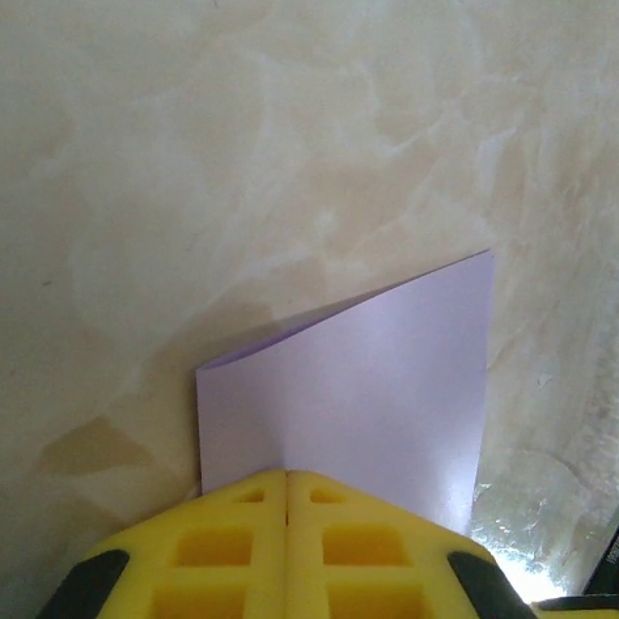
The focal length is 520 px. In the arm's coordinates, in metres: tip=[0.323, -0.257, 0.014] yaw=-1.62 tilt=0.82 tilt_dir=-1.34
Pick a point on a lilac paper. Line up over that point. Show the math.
Lilac paper: at (364, 397)
Going straight down, the gripper lands at: (279, 493)
Error right in the image ≈ 0.023 m
Error up in the image ≈ 0.012 m
Image right, in the arm's axes = (cos(yaw), sin(yaw)) = (cos(-1.62), sin(-1.62)) = (-0.049, -0.999)
Image up, in the arm's axes = (-sin(yaw), cos(yaw)) = (0.999, -0.049)
Move = error right · image right + error up · image up = 0.023 · (-0.049, -0.999) + 0.012 · (0.999, -0.049) = (0.011, -0.024) m
Target = tip + move = (0.323, -0.257) + (0.011, -0.024) = (0.334, -0.281) m
Distance to move = √(0.011² + (-0.024)²) = 0.026 m
Lined up to begin with (within 0.02 m)? 0.026 ≥ 0.02, so no
